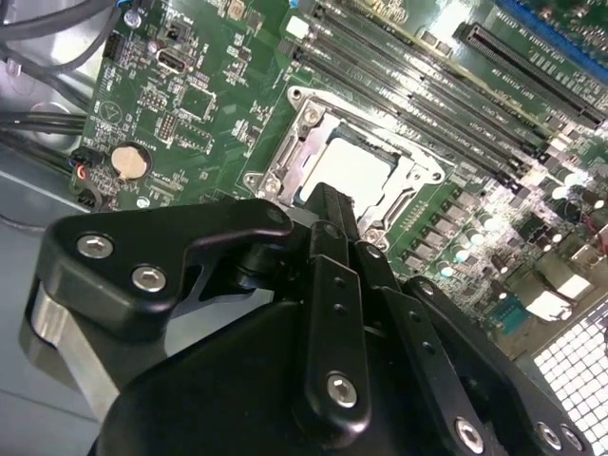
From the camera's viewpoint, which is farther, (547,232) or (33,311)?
(547,232)

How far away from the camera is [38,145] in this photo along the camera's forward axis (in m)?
0.236

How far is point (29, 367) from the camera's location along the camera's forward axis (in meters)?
0.147

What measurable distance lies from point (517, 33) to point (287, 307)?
0.619ft

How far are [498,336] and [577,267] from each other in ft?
0.248

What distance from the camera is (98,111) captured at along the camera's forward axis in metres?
0.210

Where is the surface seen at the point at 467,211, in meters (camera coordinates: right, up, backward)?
(0.104, 0.009, -0.235)

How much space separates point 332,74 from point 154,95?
98 millimetres

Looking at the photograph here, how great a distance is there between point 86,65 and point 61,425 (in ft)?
0.602

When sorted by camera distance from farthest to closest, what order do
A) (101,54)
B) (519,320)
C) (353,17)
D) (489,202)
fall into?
(519,320) > (489,202) > (101,54) > (353,17)

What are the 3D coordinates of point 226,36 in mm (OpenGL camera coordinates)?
(-39, 96, -190)

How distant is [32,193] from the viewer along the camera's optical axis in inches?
8.68

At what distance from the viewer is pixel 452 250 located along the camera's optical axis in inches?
9.75

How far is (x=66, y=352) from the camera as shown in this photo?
0.071 metres

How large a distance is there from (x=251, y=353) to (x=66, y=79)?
0.734ft

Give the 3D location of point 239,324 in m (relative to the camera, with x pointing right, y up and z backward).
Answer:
(-0.013, -0.020, -0.077)

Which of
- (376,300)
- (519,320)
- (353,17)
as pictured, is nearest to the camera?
(376,300)

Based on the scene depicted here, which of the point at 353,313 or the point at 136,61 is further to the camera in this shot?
the point at 136,61

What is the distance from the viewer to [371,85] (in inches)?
7.81

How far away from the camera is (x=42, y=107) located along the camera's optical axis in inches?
8.83

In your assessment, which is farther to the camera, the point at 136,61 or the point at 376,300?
the point at 136,61

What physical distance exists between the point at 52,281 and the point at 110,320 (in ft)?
0.043

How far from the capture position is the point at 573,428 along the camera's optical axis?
8.2 cm
